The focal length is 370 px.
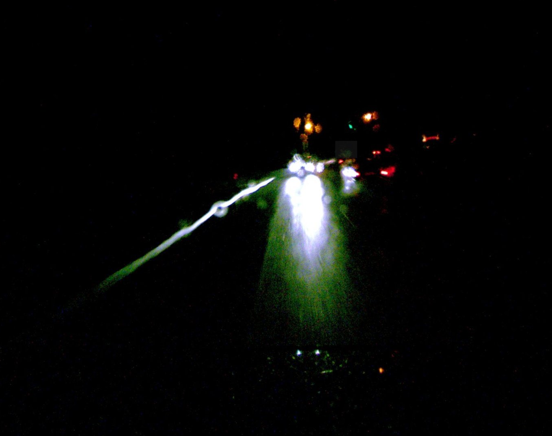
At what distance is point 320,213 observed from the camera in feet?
34.5

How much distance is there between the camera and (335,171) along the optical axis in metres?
33.7

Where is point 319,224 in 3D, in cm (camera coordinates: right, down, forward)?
(105, 15, 895)

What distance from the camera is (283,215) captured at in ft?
35.3

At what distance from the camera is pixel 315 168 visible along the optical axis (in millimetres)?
32345

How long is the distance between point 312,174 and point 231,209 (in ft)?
62.9

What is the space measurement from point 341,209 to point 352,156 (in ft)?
111

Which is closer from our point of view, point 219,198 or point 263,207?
point 263,207

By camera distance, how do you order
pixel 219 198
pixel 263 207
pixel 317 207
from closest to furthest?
pixel 317 207 < pixel 263 207 < pixel 219 198

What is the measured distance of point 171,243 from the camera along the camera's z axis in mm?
7309

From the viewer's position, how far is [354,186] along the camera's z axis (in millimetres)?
17272

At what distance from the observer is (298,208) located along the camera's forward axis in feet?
38.9

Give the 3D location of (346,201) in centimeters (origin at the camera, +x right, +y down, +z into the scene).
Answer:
(241, -54, 1276)

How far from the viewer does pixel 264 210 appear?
12.1 metres

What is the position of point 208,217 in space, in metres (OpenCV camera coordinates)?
(-1.88, -0.02, 10.34)

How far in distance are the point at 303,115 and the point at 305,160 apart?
4747 cm

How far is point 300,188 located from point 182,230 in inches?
432

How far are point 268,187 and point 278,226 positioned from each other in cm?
1195

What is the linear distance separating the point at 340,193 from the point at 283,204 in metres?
3.77

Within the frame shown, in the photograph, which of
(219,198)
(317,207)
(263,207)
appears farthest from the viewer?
(219,198)

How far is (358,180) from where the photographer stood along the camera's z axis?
16366mm
